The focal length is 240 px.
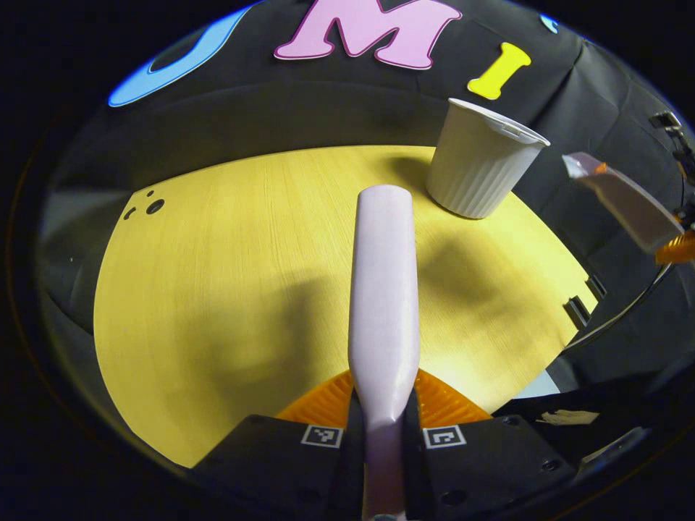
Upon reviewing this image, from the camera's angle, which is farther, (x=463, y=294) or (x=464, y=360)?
(x=463, y=294)

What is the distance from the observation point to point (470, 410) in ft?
0.226

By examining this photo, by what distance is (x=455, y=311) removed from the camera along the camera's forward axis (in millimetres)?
293

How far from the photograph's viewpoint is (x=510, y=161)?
29.3cm

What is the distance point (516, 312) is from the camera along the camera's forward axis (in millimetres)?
292

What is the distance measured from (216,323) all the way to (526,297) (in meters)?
0.490

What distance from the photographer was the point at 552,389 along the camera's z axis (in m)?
0.674

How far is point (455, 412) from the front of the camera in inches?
2.74

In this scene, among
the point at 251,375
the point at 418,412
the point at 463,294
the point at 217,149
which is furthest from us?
the point at 217,149

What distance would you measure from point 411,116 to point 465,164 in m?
0.336

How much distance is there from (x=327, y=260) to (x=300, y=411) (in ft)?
0.886

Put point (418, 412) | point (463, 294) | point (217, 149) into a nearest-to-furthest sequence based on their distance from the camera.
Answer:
point (418, 412) < point (463, 294) < point (217, 149)

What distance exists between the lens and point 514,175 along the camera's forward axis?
1.064ft

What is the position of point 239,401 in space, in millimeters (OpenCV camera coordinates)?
(-137, 184, 205)

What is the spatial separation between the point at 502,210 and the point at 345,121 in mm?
480

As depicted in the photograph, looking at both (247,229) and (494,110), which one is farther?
(494,110)

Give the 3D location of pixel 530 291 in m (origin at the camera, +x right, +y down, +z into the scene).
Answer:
(0.327, 0.063, 0.320)

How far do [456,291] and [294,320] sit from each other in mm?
235

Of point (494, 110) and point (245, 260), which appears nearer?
point (245, 260)

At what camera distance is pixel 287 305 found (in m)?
0.291

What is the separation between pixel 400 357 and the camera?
93 mm

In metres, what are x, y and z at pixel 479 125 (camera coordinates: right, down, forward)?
(0.195, -0.246, 0.261)

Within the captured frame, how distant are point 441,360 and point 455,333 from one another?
0.160 feet
